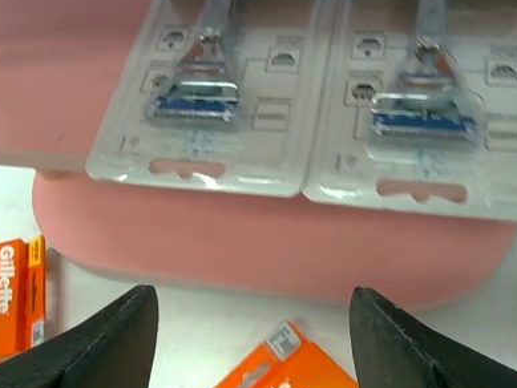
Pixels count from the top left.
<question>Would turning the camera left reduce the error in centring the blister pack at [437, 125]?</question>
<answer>no</answer>
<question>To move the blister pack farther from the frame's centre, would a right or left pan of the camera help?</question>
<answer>left</answer>
